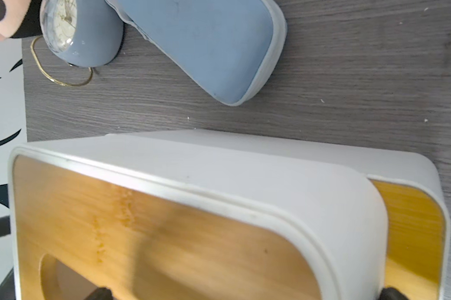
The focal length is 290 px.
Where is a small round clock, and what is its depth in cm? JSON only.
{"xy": [82, 27], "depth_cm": 29.5}
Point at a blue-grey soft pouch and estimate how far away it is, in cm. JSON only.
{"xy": [195, 7], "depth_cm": 22.2}
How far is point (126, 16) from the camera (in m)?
0.290
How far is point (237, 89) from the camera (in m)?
0.215
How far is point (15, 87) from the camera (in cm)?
52.7
